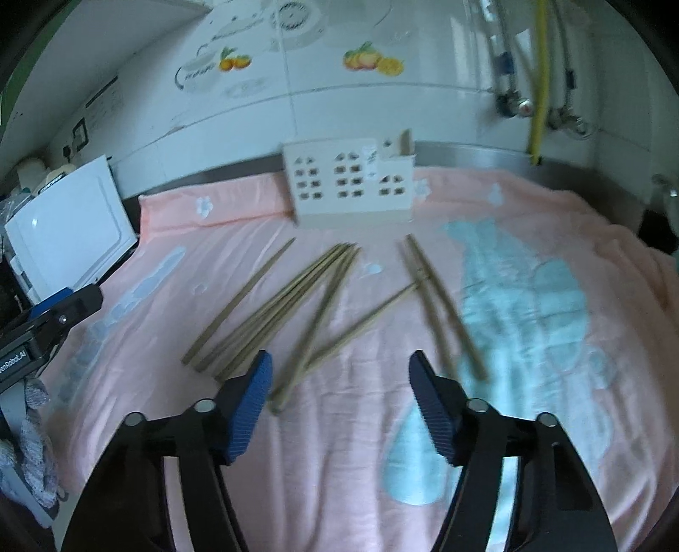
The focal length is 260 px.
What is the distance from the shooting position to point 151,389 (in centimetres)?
19.8

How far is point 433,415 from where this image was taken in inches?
3.09

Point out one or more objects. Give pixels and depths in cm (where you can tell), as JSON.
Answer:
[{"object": "holder", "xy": [352, 187], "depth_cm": 36.0}, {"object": "yellow pipe", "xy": [542, 85]}]

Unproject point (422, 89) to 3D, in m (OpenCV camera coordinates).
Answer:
(0.142, -0.335, 0.327)

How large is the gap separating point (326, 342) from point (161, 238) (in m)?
0.494

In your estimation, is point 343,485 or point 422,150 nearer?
point 343,485

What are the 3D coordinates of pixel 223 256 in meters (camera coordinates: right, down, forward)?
(-0.178, -0.050, 0.375)

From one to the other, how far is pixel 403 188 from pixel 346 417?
318 millimetres

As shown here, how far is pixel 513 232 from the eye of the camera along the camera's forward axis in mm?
346

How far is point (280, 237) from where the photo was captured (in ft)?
1.292

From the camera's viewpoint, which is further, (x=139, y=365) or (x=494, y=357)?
(x=139, y=365)

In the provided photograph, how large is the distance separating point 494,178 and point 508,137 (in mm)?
95

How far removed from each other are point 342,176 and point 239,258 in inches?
7.51

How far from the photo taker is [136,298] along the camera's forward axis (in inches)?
12.78

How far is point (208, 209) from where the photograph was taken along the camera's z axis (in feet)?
1.538

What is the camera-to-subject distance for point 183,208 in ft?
1.530

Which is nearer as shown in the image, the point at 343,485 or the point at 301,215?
the point at 343,485

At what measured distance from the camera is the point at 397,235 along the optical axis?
36.5 cm
